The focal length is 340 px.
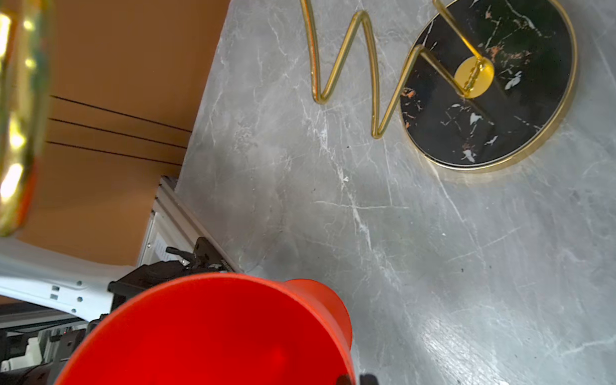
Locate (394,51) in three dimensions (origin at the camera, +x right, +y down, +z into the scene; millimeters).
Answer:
(99, -148, 371)

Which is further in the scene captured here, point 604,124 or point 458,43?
point 458,43

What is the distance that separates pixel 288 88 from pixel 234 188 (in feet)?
0.585

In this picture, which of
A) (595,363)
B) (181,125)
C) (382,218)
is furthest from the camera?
(181,125)

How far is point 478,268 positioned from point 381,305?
112 millimetres

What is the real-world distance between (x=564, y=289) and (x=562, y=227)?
0.149ft

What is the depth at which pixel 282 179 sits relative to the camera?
0.489 metres

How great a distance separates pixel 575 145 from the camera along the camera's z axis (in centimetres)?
23.8

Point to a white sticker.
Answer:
[158, 242]

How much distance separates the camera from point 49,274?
46.3cm

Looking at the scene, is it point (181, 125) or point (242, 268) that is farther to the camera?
point (181, 125)

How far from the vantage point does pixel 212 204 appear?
617 mm

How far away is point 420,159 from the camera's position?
0.335 metres

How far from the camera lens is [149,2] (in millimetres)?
630

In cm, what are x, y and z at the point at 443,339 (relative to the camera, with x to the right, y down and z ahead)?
(12.8, 13.0, 30.0)

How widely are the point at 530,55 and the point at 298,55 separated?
315 millimetres

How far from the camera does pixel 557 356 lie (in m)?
0.234

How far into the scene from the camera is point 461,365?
0.937 ft
